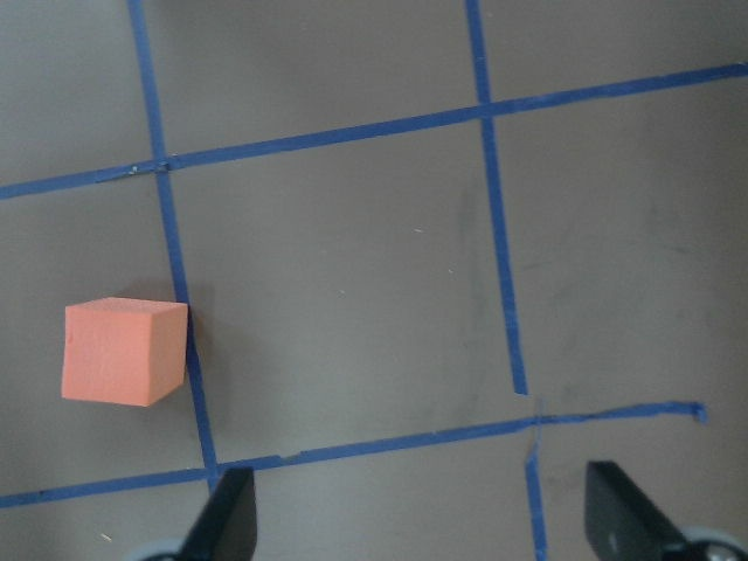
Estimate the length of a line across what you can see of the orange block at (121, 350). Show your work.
True span ≈ 7.8 cm
Edge pixels: (66, 348), (185, 354)
Span in pixels = √((185 - 66)² + (354 - 348)²) = 119 px
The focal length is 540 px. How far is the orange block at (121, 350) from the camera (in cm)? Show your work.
Depth = focal length · true span / span in pixels = 540 · 7.8 / 119 = 35.4 cm
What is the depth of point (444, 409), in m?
0.409
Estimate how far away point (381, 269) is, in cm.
40.2
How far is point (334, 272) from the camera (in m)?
0.403
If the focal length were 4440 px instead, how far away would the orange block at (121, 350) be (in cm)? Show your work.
Depth = focal length · true span / span in pixels = 4440 · 7.8 / 119 = 291.0 cm
